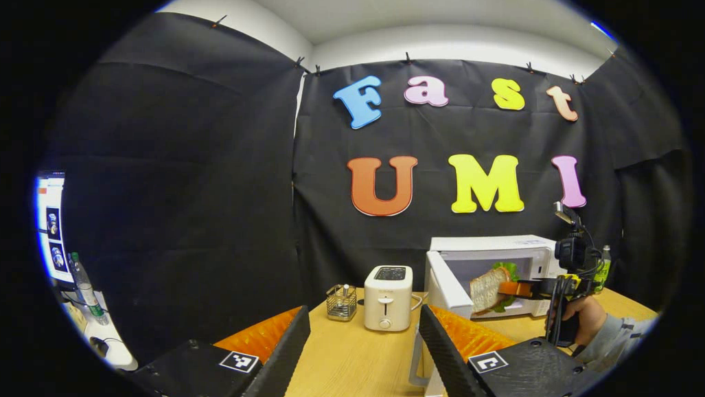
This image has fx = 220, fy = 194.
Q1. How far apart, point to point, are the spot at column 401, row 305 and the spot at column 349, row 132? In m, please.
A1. 0.925 m

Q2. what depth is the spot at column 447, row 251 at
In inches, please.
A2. 20.2 in

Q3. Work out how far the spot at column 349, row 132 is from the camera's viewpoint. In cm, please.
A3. 107.7 cm

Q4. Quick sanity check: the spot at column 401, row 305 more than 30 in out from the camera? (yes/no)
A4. no

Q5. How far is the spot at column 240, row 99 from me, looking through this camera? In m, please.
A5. 0.819 m

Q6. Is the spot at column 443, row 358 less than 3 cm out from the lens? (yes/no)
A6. no

